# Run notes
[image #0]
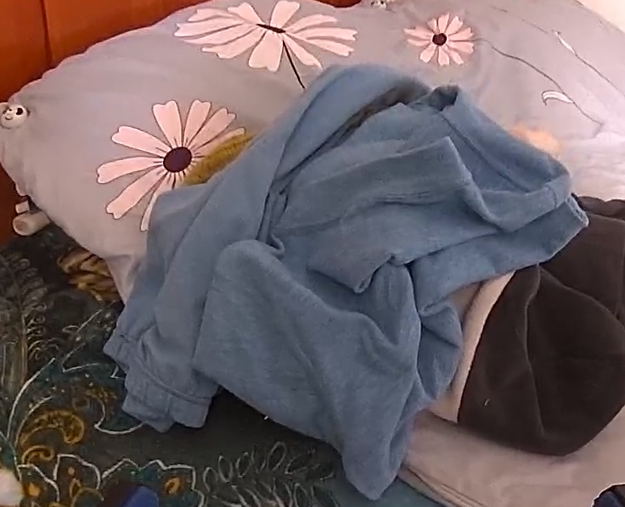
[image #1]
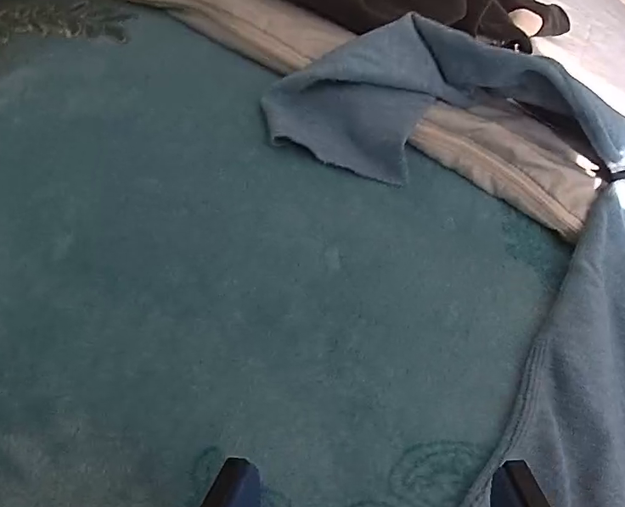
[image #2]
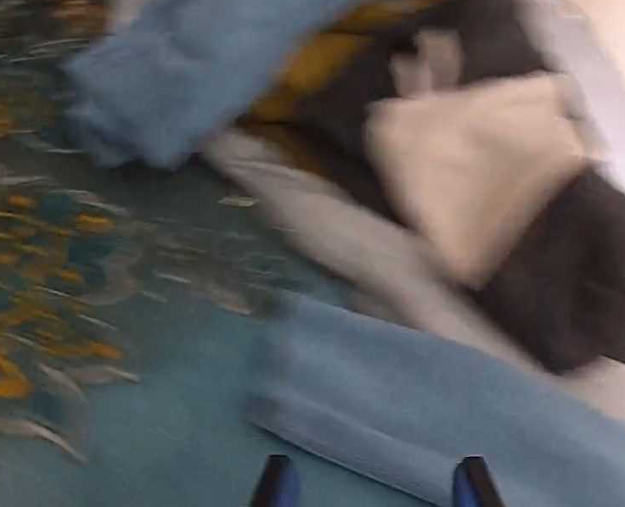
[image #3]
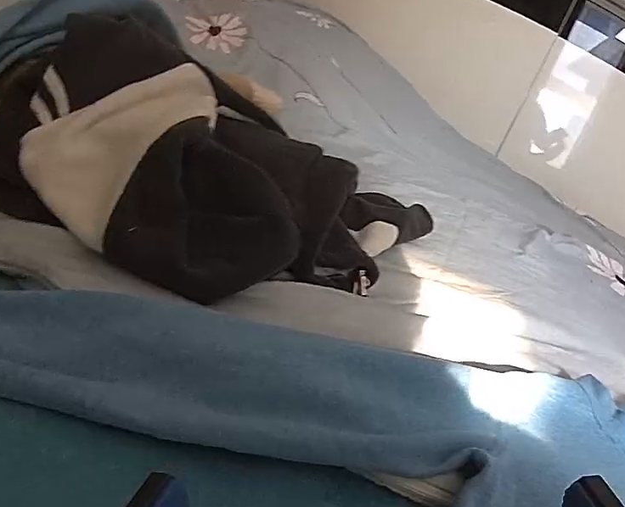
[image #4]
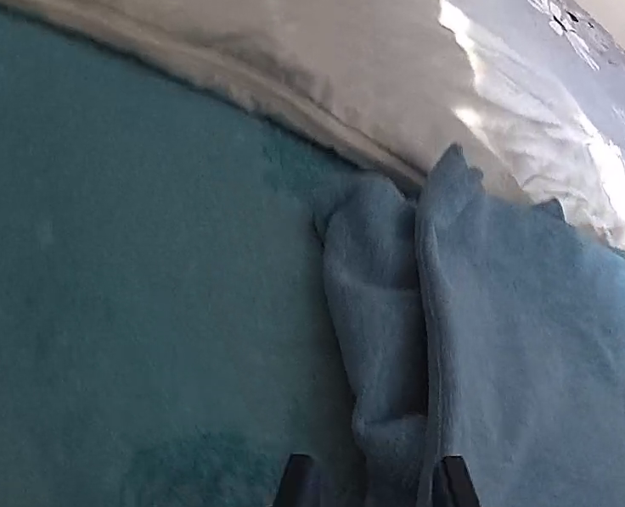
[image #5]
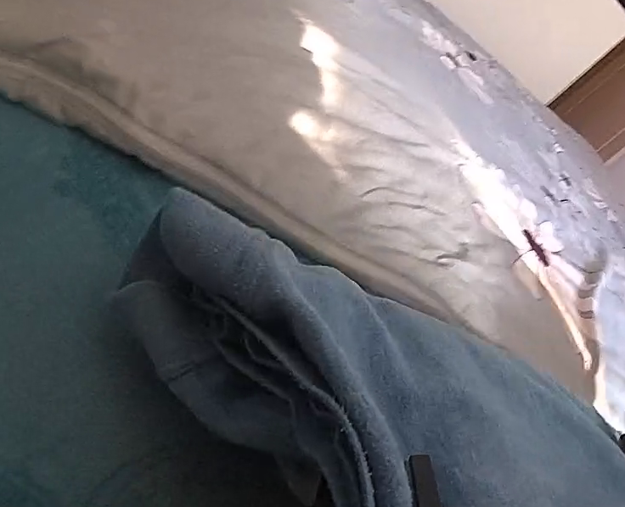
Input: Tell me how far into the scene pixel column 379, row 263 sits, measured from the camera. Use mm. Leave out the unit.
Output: 277
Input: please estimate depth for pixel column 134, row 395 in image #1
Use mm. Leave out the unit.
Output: 147
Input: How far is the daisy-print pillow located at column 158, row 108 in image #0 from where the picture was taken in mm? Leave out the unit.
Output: 515
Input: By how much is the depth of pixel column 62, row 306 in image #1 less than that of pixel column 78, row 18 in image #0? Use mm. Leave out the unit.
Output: 433
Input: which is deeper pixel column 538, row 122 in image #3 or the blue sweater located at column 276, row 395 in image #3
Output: pixel column 538, row 122 in image #3
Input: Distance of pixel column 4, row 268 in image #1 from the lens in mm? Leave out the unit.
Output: 158
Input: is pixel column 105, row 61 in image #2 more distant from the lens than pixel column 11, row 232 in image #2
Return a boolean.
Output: true
